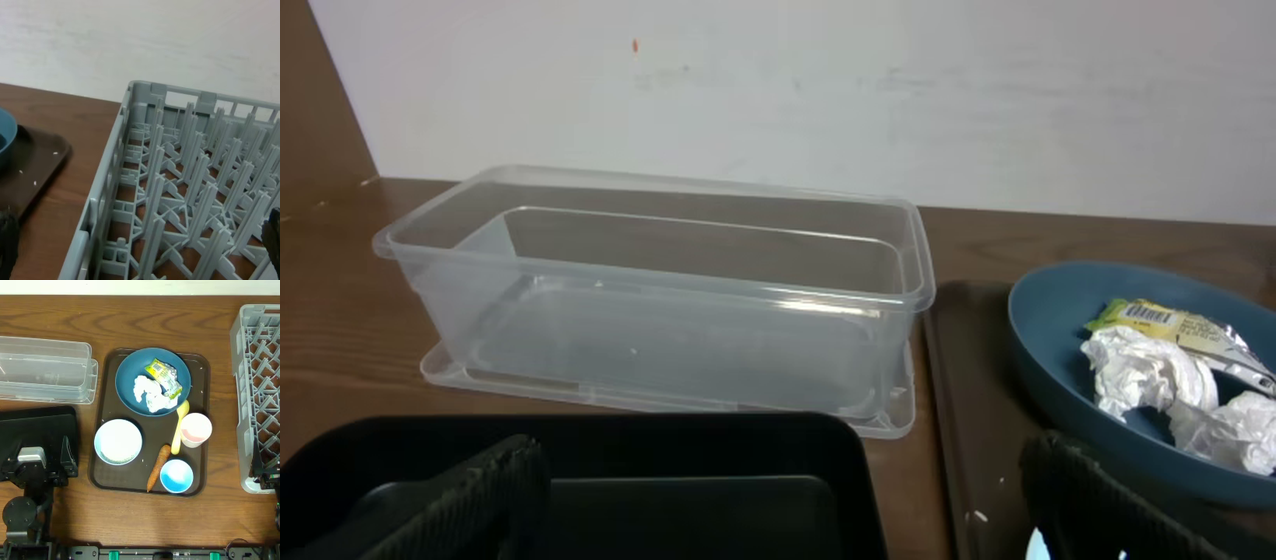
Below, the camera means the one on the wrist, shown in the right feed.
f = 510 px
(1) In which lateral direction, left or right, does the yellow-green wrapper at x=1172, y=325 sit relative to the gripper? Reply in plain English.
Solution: The yellow-green wrapper at x=1172, y=325 lies to the gripper's right.
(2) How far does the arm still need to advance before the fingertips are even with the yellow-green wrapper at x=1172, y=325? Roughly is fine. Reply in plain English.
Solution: Moving straight along its axis, the tool tip reaches the level of the yellow-green wrapper at x=1172, y=325 after 0.22 m.
